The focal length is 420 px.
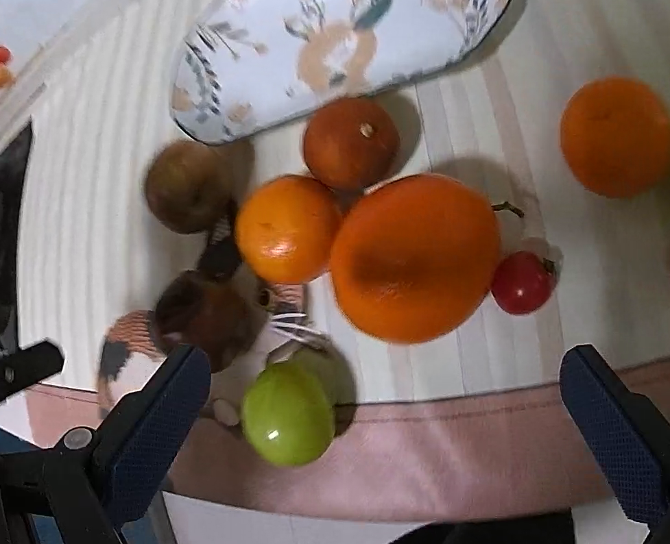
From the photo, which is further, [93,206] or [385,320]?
[93,206]

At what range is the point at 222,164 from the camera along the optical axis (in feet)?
0.92

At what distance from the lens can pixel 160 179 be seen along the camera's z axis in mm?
260

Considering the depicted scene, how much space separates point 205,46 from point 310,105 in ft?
0.47

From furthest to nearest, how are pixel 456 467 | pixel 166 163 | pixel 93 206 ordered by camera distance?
pixel 93 206
pixel 166 163
pixel 456 467

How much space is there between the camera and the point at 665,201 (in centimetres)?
17.9

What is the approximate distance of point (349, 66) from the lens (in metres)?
0.27

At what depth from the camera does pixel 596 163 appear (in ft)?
0.55

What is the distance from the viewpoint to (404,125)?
0.829 feet

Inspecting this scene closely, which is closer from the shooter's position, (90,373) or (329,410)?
(329,410)

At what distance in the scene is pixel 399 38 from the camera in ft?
0.82

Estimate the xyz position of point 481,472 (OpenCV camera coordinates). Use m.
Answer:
(0.079, 0.117, 0.214)

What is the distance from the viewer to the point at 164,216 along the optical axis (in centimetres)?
26.9

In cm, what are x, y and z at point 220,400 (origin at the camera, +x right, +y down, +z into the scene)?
(-8.6, 9.6, 29.8)

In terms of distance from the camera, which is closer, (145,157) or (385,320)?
(385,320)

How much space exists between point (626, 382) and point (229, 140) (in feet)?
0.95

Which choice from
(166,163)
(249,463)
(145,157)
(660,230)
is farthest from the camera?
(145,157)

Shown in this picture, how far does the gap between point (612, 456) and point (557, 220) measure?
163 millimetres

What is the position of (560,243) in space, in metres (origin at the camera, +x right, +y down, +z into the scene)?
(0.121, -0.013, 0.206)

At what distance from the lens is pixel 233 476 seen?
289 millimetres

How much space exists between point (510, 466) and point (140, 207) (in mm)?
356

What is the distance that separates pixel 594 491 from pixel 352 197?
22.6cm

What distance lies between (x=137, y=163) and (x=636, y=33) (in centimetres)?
42.7
